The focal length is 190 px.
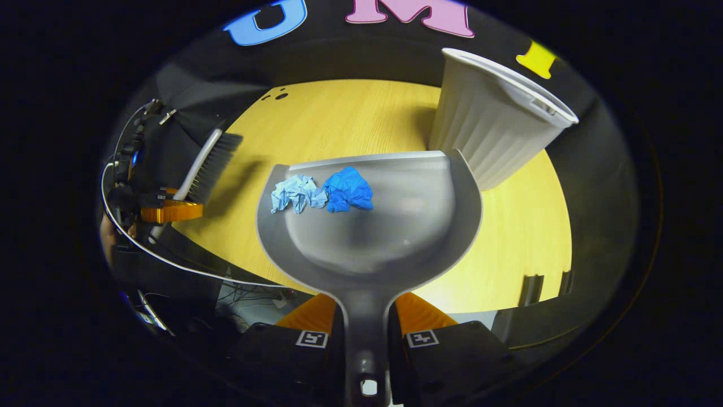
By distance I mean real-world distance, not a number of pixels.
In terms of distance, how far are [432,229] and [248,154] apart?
445 millimetres

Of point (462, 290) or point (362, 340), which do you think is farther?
point (462, 290)

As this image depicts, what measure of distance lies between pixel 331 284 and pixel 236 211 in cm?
28.8

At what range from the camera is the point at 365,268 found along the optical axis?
153 mm

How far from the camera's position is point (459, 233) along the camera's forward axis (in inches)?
5.34

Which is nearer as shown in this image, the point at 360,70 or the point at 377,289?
the point at 377,289

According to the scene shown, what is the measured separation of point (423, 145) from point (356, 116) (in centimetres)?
18.6

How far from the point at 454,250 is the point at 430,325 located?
72 millimetres

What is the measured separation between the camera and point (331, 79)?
0.509 meters

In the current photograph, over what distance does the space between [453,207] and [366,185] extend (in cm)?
8.9

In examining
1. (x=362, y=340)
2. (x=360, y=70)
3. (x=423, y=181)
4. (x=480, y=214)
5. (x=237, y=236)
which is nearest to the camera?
(x=362, y=340)

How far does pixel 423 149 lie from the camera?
318mm

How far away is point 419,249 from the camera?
0.501ft

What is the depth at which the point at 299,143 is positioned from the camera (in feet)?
1.173

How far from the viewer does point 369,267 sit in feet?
0.502

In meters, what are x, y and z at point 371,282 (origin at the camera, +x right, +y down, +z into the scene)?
(0.007, 0.069, 0.136)

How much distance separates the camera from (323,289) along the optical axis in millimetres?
119

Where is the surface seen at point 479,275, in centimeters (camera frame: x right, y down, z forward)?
(17.8, 11.6, 21.7)

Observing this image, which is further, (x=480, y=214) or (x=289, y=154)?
(x=289, y=154)

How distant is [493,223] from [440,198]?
0.174 metres

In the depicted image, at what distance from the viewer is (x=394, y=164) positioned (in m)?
0.175

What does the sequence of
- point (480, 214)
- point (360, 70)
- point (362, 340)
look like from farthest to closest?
point (360, 70)
point (480, 214)
point (362, 340)

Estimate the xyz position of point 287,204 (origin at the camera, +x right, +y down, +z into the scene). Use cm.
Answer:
(-8.4, -0.5, 18.8)
